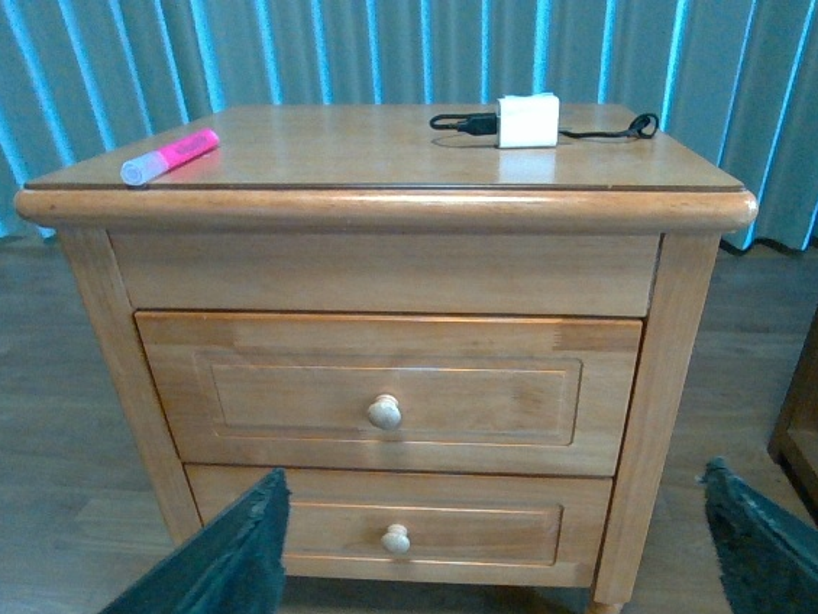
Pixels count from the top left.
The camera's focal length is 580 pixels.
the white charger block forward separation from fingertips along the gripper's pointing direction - 41.1 centimeters.
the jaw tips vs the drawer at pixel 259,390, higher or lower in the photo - Lower.
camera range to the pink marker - 38.0 centimeters.
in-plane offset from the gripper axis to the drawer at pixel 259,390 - Left: 15.0 centimeters; down: 18.0 centimeters.
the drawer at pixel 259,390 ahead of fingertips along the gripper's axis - 29.9 centimeters.
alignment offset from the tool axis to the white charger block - Right: 6.0 centimeters; up: 0.5 centimeters.
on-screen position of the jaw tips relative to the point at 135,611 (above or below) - Above.
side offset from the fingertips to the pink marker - Left: 20.1 centimeters.
